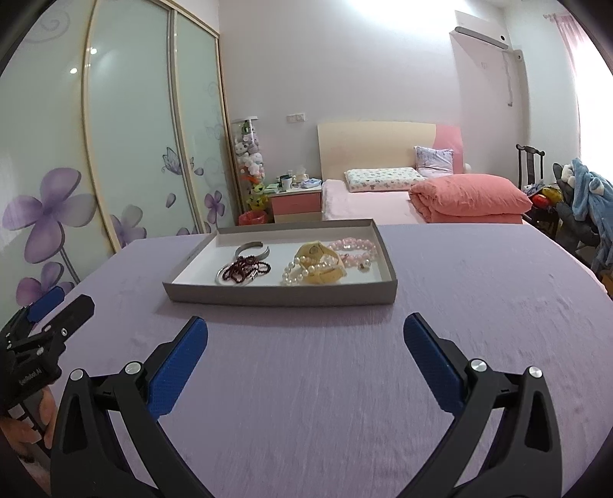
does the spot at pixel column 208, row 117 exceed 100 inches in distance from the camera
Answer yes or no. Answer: No
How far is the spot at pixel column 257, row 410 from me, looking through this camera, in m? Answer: Approximately 0.170 metres
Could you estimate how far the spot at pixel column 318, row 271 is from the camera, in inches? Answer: Approximately 12.5 inches
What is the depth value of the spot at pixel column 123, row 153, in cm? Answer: Approximately 88.1 centimetres
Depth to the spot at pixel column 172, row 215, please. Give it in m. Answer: Approximately 1.356 metres
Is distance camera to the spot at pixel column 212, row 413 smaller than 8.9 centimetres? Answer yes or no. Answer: No
